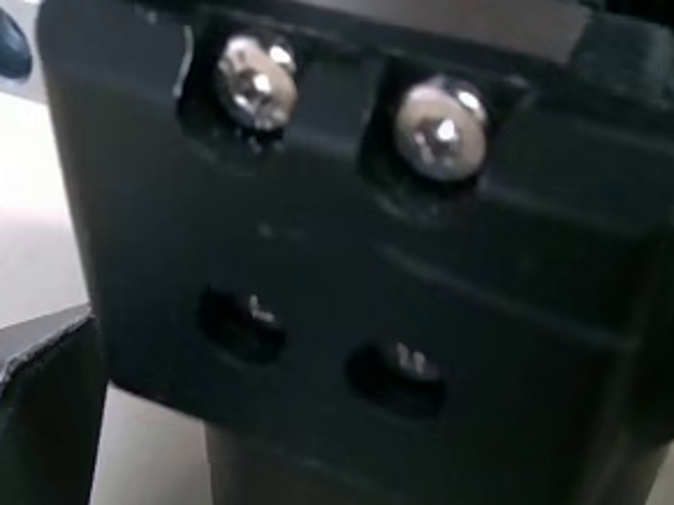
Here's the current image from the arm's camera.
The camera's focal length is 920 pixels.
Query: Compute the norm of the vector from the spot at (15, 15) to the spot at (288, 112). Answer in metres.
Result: Roughly 0.024m.
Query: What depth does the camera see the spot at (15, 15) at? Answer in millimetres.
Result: Roughly 65mm.
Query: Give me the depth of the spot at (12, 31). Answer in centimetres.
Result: Roughly 6.7cm.
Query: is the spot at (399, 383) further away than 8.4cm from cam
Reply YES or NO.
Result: NO.
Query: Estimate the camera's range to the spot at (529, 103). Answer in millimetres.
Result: Roughly 49mm.
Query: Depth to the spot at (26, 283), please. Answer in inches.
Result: Roughly 5.1in.
